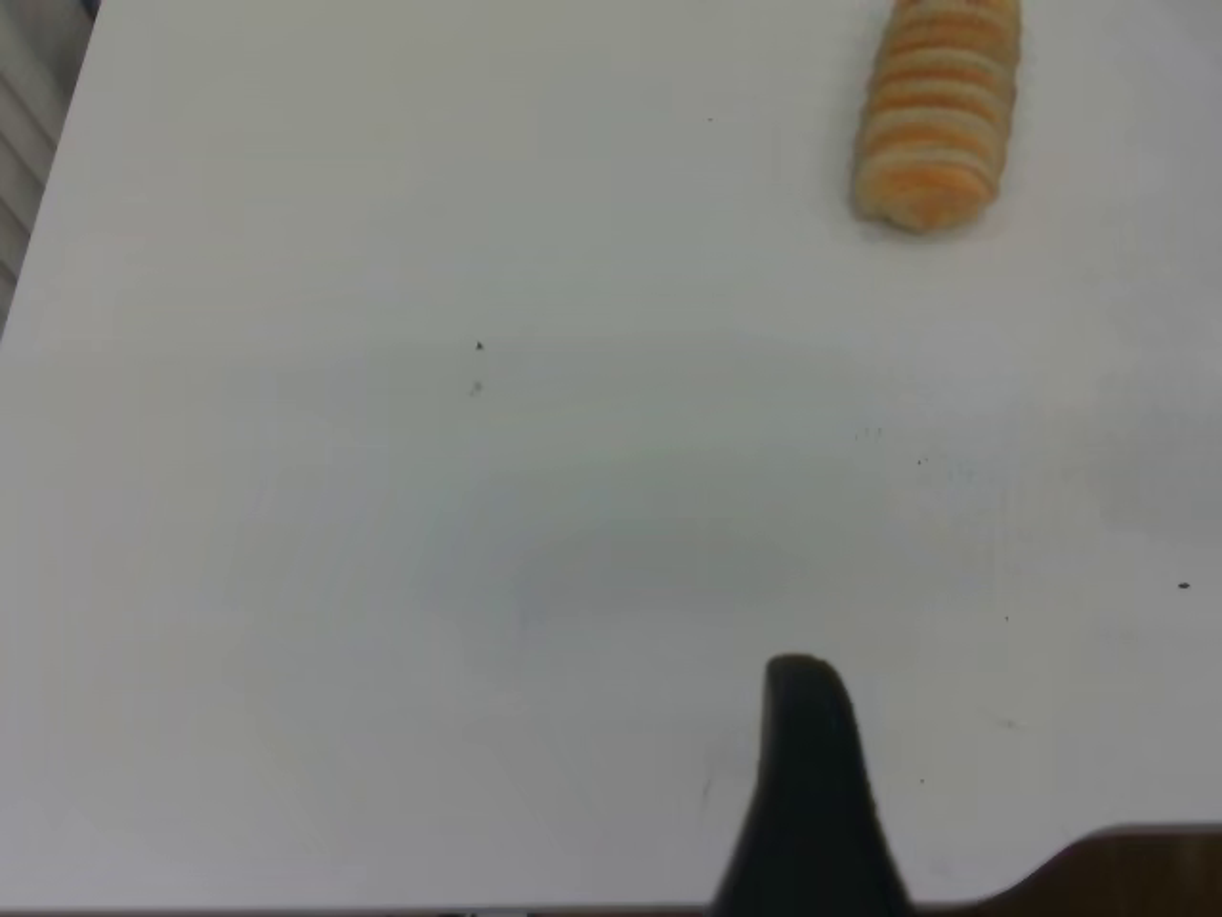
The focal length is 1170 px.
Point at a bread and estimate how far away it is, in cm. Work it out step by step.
Position in the image: (936, 113)
Edges: (865, 100), (1010, 124)
Apparent size = sqrt((1010 - 865)^2 + (124 - 100)^2) = 147 px
True size ≈ 6.4 cm
Depth = focal length * true size / apparent size = 1170 * 6.4 / 147 = 50.9 cm
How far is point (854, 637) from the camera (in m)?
0.44
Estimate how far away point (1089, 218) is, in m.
0.53
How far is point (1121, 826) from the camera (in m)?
0.41
